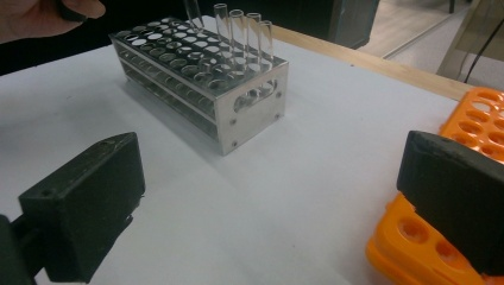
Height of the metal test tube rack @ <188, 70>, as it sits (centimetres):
7.4
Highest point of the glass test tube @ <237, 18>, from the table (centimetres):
11.4
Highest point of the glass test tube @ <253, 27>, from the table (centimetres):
11.3
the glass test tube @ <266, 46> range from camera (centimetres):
27.3
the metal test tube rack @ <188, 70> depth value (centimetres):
27.4
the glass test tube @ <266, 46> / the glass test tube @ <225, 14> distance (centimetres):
6.8
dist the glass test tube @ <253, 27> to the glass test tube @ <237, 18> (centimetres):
2.2
